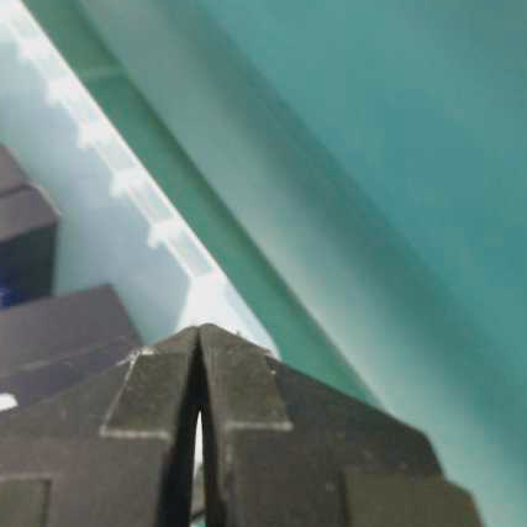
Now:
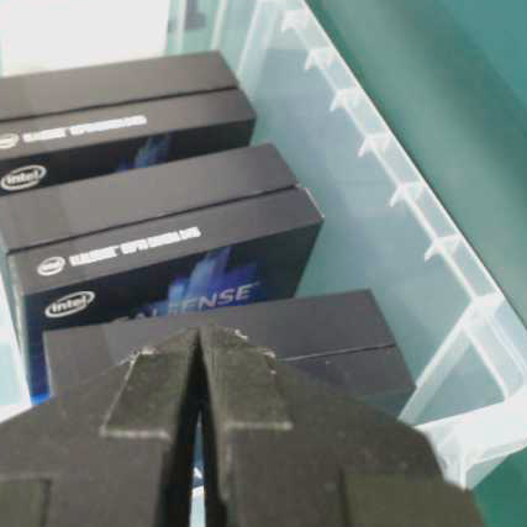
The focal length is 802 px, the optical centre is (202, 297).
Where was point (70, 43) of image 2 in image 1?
out of view
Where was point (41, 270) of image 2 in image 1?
out of view
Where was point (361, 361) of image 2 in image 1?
[103, 356]
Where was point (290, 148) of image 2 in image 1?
[23, 145]
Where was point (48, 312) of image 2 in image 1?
out of view
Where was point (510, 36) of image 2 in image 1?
[243, 10]
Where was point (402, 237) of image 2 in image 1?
[129, 226]
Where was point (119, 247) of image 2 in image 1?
out of view
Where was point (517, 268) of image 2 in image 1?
[281, 235]
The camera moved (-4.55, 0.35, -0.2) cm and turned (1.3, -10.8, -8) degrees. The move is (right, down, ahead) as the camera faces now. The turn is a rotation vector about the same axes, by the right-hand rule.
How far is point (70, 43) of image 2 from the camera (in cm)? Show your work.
Match in image 1: out of view, so can't triangulate
Estimated depth: about 42.4 cm
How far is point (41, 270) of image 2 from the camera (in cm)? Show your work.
Match in image 1: out of view, so can't triangulate
Estimated depth: about 32.4 cm
